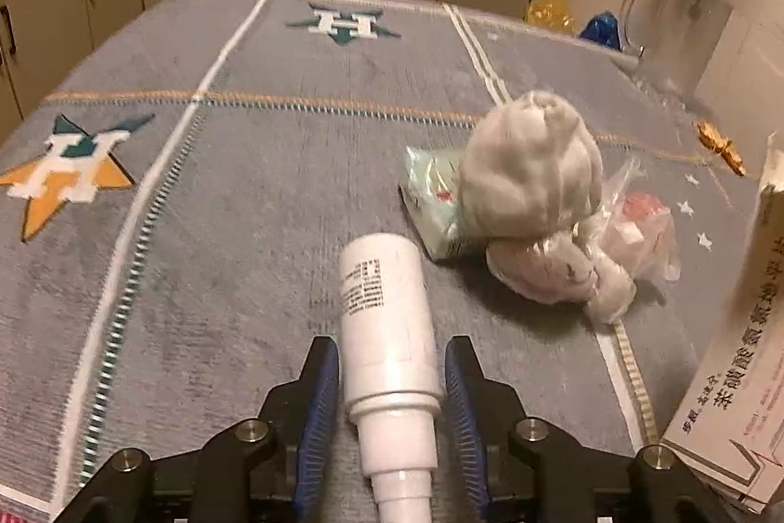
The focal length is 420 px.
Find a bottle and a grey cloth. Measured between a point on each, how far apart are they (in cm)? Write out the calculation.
Bottle: at (394, 392), depth ≈ 10.1 cm
Grey cloth: at (283, 167), depth ≈ 20.5 cm
Gap in the image plane ≈ 9.2 cm
Depth gap = 20.5 - 10.1 = 10.4 cm
Distance = √(gap in the image plane² + depth gap²) = √(9.2² + 10.4²) = 13.9 cm
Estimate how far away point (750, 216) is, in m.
0.271
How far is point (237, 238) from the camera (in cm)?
17.0
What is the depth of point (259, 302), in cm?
15.1
